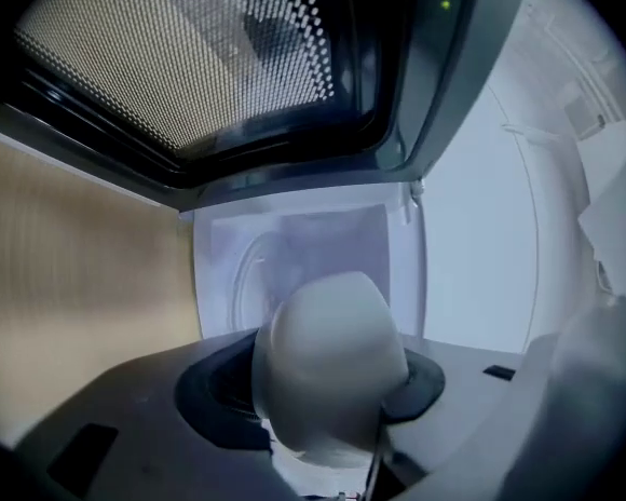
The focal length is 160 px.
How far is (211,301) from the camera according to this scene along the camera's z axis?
15.4 centimetres

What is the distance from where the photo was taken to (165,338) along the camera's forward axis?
0.116 metres

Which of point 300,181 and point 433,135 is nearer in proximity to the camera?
point 433,135

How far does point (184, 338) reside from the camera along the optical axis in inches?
5.44

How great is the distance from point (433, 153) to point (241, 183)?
0.118m

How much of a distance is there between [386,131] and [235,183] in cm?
9.3

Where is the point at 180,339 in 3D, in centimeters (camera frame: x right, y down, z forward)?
(-14.2, 9.8, 13.4)

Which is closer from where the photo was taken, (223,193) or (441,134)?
(441,134)

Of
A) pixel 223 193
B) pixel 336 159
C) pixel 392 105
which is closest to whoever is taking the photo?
pixel 392 105

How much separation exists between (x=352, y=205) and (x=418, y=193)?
49 mm

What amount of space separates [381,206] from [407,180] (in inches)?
1.04

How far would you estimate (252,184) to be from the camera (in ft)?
0.325

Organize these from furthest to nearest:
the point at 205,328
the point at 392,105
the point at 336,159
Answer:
the point at 205,328 → the point at 336,159 → the point at 392,105

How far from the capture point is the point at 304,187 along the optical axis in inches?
4.12

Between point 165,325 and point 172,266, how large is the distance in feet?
0.202

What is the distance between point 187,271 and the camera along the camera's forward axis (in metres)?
0.156

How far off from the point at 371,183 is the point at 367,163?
1.9 centimetres

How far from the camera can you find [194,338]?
0.152m

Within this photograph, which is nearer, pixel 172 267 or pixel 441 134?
pixel 441 134

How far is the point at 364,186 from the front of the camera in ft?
0.351

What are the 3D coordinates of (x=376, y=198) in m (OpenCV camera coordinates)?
(0.045, -0.037, 0.110)

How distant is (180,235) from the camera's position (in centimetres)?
15.0

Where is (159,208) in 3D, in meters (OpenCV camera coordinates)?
(-0.153, -0.041, 0.122)
